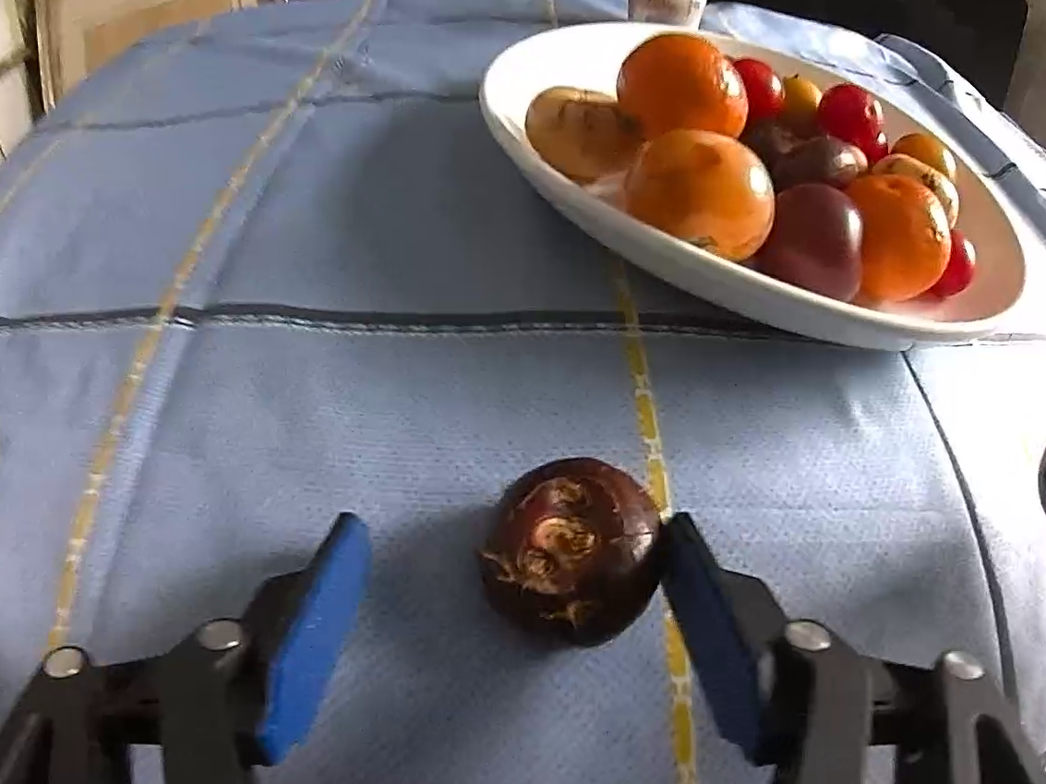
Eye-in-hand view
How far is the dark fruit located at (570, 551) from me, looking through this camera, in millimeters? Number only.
108

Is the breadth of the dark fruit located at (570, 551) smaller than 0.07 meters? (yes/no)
yes

